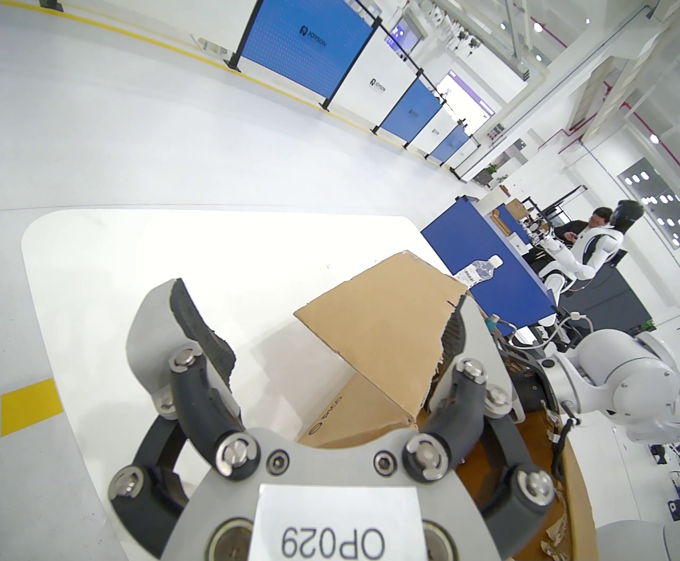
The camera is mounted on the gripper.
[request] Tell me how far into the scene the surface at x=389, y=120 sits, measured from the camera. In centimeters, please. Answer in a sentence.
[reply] Along the camera's viewing axis, the surface at x=389, y=120 is 419.9 cm out.
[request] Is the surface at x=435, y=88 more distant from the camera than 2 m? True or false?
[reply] true
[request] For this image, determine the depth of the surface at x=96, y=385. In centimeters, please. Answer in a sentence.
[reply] The distance between the lens and the surface at x=96, y=385 is 20.2 cm.
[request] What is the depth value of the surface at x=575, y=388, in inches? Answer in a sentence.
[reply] The surface at x=575, y=388 is at a depth of 11.3 in.
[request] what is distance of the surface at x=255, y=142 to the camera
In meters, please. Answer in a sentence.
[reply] Seen from the camera, the surface at x=255, y=142 lies at a depth of 1.856 m.
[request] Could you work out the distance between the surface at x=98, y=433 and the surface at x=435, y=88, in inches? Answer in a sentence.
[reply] The real-world distance between the surface at x=98, y=433 and the surface at x=435, y=88 is approximately 220.0 in.
